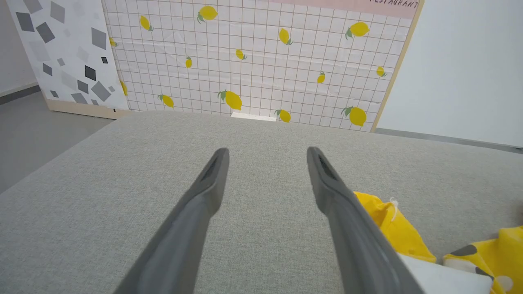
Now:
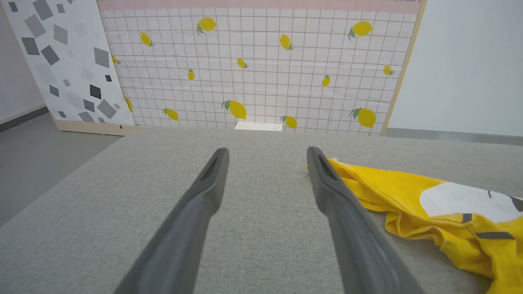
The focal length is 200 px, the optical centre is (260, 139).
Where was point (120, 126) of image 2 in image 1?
[113, 110]
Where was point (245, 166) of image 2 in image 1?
[240, 150]
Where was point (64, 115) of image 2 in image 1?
[57, 95]
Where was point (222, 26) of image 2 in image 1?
[223, 16]
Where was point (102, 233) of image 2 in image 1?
[104, 200]
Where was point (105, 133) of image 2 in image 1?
[98, 116]
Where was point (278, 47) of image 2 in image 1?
[277, 42]
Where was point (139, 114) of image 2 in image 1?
[133, 99]
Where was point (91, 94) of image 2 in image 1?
[86, 75]
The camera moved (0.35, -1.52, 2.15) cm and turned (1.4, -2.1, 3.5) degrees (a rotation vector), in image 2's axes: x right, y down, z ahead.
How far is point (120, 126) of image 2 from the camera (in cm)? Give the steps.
Same point in image 1: (113, 110)
Lens distortion: small
Corrected for the turn = (113, 110) rotated by (-1.4, 2.1, -3.5) degrees = (123, 124)
Parallax in x = 123 - 120 = 3 px, too small to triangulate
Depth ≈ 107.6 cm
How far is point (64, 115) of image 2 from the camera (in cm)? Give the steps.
Same point in image 1: (57, 95)
Lens distortion: too large to triangulate
Depth ≈ 108.4 cm
